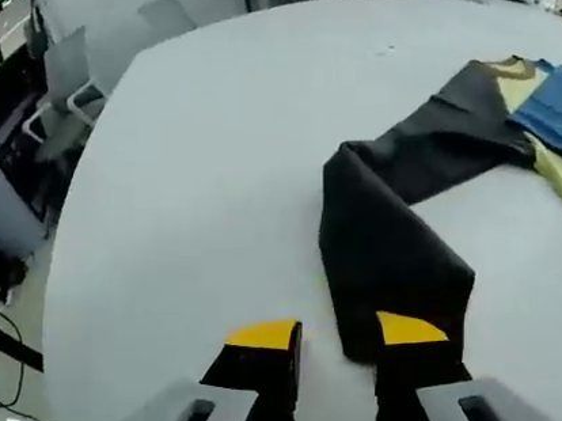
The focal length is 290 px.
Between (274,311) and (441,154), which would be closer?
(274,311)

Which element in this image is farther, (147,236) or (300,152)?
(300,152)

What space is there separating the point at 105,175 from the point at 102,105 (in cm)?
154.4

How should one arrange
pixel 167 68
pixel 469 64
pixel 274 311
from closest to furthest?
pixel 274 311 → pixel 469 64 → pixel 167 68

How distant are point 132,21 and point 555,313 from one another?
2.535 metres

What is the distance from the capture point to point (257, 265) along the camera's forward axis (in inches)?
6.89

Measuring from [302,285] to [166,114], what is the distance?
0.297m

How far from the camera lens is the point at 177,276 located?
18.1cm

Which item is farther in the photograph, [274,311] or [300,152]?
[300,152]

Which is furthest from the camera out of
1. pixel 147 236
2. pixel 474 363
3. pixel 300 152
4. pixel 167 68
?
pixel 167 68

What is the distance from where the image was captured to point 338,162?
0.552 feet

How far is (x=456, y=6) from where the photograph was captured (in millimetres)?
614

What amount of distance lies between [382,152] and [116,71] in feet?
7.805

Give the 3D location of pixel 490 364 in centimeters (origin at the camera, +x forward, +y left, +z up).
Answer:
(10.1, -9.9, -8.2)

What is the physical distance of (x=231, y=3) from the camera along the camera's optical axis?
1.927 m

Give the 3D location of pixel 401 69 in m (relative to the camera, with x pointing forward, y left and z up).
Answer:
(0.312, -0.147, 0.179)

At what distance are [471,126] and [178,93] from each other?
0.386m

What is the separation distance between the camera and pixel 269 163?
0.234 m

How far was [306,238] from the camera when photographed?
0.180 m

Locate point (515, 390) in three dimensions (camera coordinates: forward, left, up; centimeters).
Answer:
(8.7, -10.9, -9.6)

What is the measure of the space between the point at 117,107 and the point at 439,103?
48.7 cm

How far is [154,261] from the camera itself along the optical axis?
0.633 ft

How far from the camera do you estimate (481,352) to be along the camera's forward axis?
0.107 meters
